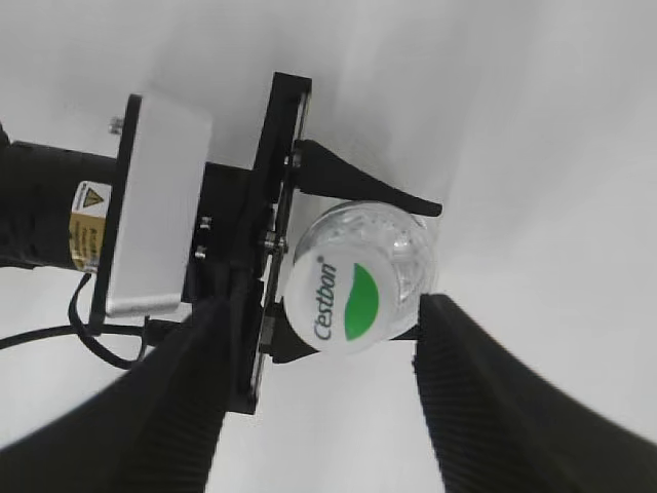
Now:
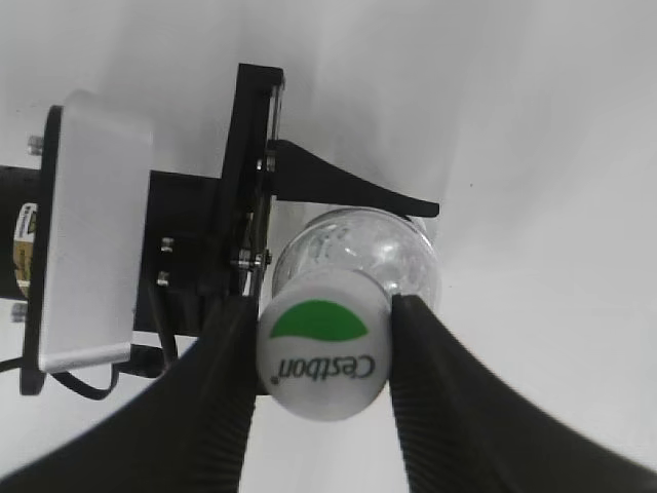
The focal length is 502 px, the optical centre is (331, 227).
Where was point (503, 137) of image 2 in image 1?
[504, 150]
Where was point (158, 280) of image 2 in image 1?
[196, 253]
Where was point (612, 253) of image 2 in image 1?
[599, 261]
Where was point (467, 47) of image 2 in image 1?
[476, 68]
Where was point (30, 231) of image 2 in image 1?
[86, 205]
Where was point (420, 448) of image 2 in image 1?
on the gripper
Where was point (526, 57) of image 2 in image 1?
[528, 79]
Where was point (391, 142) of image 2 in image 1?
[403, 149]
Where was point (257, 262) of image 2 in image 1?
[280, 243]
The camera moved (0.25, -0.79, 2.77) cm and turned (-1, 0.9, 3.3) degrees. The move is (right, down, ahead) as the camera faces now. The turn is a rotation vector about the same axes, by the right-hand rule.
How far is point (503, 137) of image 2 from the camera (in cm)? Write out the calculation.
Same point in image 1: (504, 150)
Lens distortion: small
Corrected for the turn = (504, 150) rotated by (1, -0.9, -3.3) degrees = (491, 132)
Shift in x = 491 − 503 = -12 px
Pixels from centre = 491 − 331 = 160 px
Depth = (focal length × move right − pixels from centre × move ahead) / shift = (502 × 0.25 − 160 × 2.77) / (-12) = (125.5 − 443.2) / (-12) = -317.7 / (-12) = 26.5 cm
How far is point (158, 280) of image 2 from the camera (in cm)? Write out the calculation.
Same point in image 1: (196, 253)
Lens distortion: small
Corrected for the turn = (196, 253) rotated by (1, -0.9, -3.3) degrees = (189, 252)
Shift in x = 189 − 158 = 31 px
Pixels from centre = 189 − 331 = -142 px
Depth = (focal length × move right − pixels from centre × move ahead) / shift = (502 × 0.25 − (-142) × 2.77) / 31 = (125.5 − (-393.34)) / 31 = 518.84 / 31 = 16.7 cm
